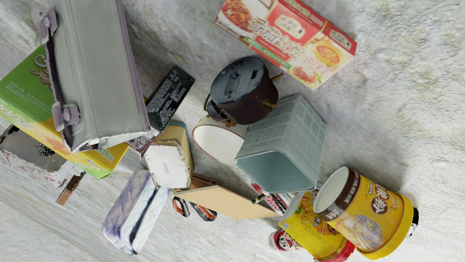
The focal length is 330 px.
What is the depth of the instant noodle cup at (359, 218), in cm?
54.8
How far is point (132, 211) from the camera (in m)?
0.797
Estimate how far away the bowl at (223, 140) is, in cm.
54.8
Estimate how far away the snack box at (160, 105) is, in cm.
53.8
